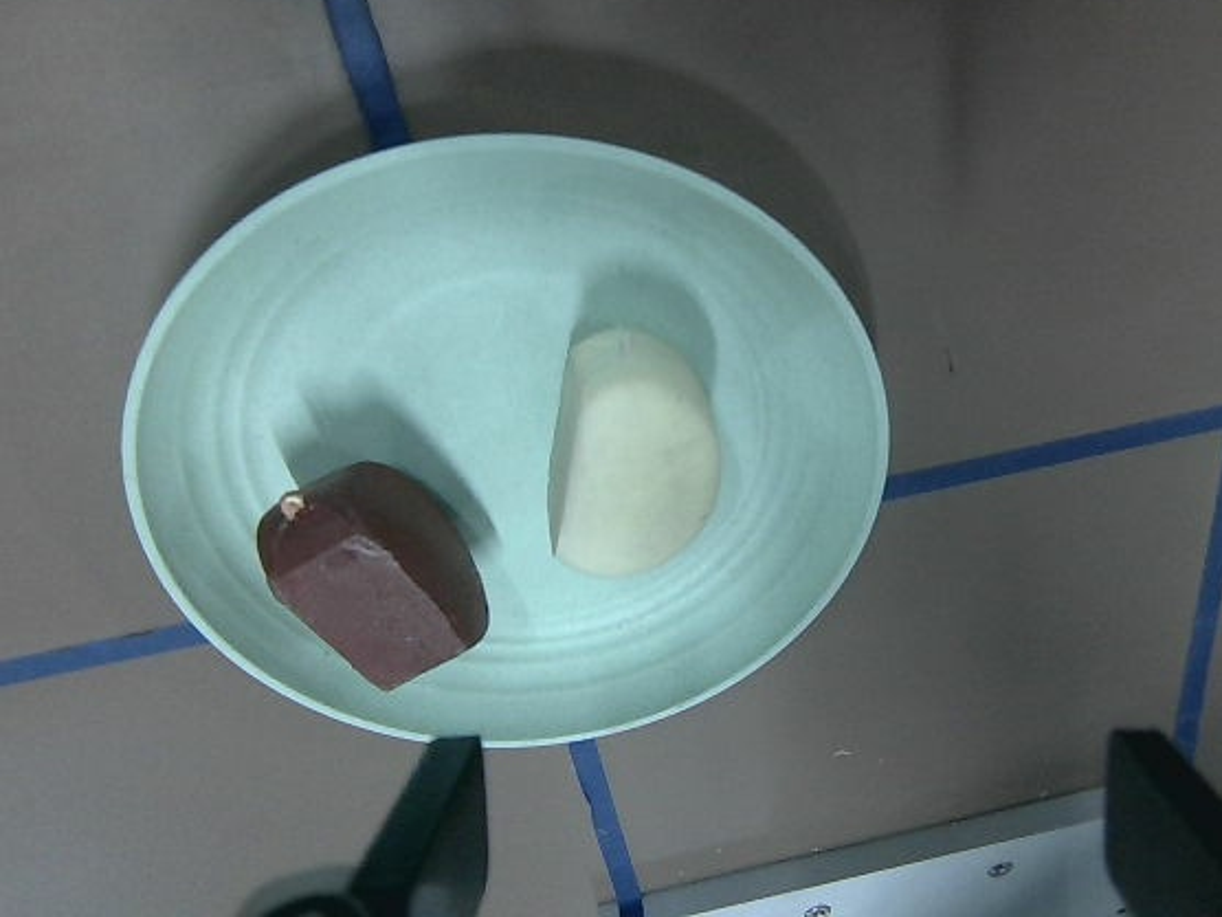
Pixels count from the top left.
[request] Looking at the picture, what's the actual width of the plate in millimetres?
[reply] About 192 millimeters, judging by the image.
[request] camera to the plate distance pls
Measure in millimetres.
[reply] It's roughly 263 millimeters from the lens.
